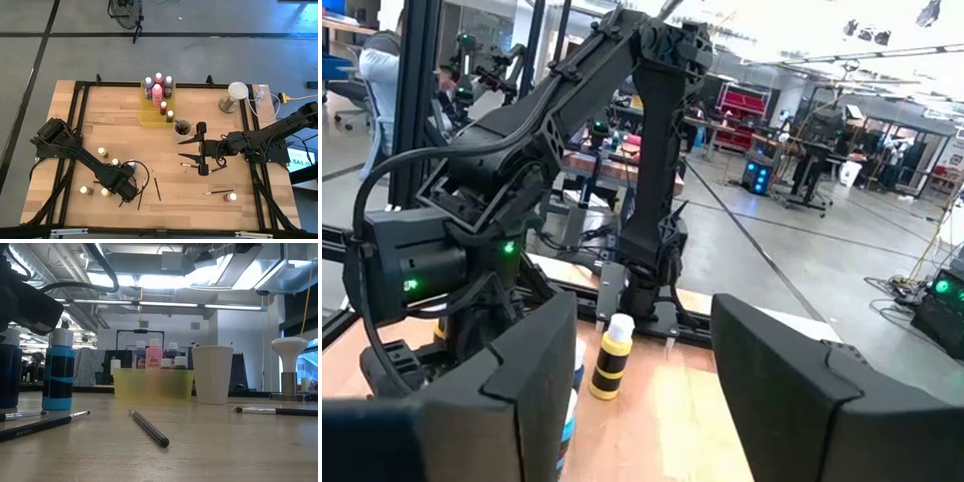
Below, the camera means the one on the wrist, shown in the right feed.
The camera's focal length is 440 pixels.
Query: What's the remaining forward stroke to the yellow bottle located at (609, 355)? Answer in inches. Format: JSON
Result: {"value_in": 12.2}
